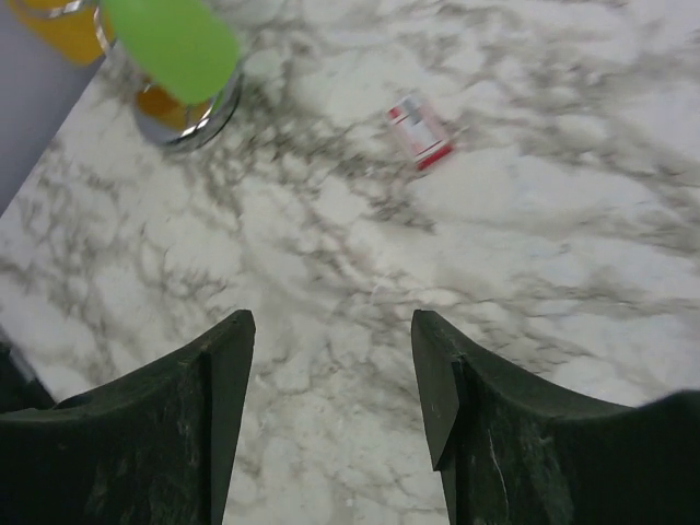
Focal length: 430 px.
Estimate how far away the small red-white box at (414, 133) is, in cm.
37.1
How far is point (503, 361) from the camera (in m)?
0.10
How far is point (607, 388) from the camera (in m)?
0.30
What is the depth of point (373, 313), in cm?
37.6
